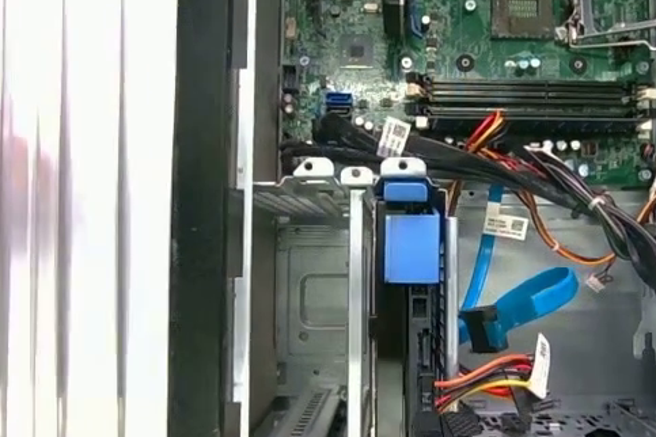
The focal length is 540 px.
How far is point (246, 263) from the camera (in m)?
0.194
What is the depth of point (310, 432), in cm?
25.5
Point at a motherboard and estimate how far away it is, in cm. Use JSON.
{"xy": [435, 12], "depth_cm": 35.5}
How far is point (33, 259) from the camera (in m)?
0.358
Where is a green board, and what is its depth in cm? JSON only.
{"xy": [345, 53], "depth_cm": 35.1}
